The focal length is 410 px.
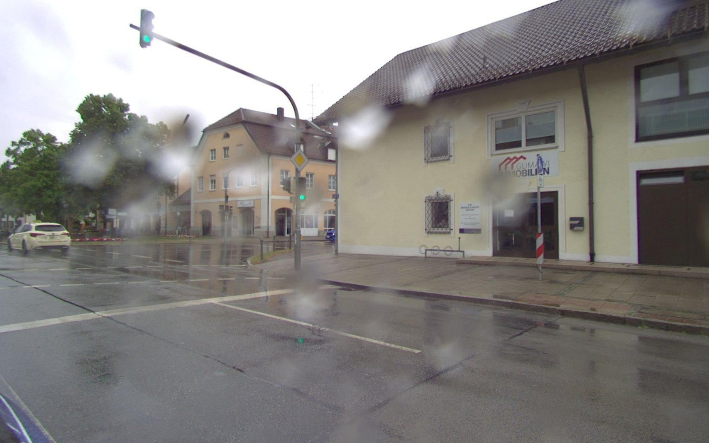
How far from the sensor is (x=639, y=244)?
11.9 meters

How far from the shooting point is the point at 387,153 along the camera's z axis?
17658 mm

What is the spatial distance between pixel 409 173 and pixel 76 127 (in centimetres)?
3643

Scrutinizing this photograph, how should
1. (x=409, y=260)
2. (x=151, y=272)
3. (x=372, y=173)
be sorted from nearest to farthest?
(x=151, y=272) → (x=409, y=260) → (x=372, y=173)

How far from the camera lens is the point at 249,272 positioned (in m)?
13.6

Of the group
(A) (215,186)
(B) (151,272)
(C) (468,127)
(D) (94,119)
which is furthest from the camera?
(A) (215,186)

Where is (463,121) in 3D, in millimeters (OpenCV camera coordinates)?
(4012, -3606, 15356)

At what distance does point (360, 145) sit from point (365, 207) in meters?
2.75

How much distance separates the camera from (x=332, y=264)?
50.7 feet

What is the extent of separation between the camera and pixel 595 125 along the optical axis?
493 inches

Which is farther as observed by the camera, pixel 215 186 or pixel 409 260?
pixel 215 186

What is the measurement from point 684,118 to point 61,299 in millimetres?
15470

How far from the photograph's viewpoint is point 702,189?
11.0m

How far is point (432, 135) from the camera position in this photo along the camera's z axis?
54.4 feet

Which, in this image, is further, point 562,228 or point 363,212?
point 363,212

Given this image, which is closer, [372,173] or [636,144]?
[636,144]

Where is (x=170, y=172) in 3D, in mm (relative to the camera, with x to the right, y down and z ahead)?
(-19247, -5036, 42884)

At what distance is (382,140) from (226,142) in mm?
29469

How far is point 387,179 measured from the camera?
17650 mm

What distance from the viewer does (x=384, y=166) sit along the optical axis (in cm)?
1775

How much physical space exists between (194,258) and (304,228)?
44.8 ft

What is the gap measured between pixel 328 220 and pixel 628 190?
34091mm

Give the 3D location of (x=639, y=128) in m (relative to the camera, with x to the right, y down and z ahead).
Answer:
(8.08, -2.56, 11.90)
